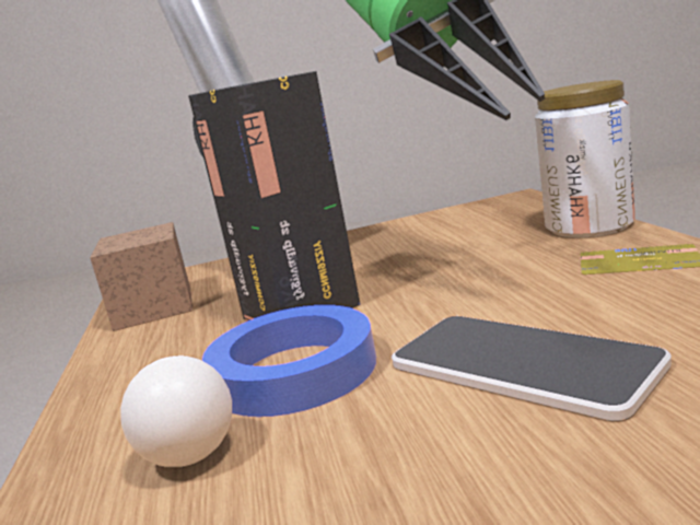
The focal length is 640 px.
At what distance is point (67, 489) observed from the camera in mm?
339

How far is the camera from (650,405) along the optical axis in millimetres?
317

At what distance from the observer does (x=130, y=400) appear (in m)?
0.320

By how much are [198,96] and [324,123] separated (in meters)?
0.094

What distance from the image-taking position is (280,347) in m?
0.460

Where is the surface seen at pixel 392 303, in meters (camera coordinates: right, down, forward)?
(0.034, 0.033, 0.512)

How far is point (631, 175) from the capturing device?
0.574 meters

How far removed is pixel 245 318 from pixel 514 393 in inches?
10.23

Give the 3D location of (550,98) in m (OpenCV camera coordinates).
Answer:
(0.174, -0.142, 0.558)

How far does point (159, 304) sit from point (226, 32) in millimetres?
268

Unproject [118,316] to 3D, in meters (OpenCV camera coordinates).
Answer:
(-0.204, 0.048, 0.568)

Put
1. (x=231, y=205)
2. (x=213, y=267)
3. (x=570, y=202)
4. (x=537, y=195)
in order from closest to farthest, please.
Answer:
(x=231, y=205)
(x=570, y=202)
(x=213, y=267)
(x=537, y=195)

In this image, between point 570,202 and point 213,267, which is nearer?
point 570,202

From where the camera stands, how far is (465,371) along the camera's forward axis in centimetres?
36.6

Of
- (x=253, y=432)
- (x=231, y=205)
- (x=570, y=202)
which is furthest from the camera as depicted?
(x=570, y=202)

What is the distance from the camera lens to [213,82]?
608 millimetres

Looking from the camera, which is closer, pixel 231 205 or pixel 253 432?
pixel 253 432

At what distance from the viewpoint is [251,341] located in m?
0.446

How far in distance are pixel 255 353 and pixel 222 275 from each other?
24.8 cm

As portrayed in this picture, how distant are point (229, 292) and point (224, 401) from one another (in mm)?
295

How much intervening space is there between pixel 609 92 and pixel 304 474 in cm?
41.4

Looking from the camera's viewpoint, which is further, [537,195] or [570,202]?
[537,195]

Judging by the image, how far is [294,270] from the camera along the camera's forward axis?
47.9 centimetres
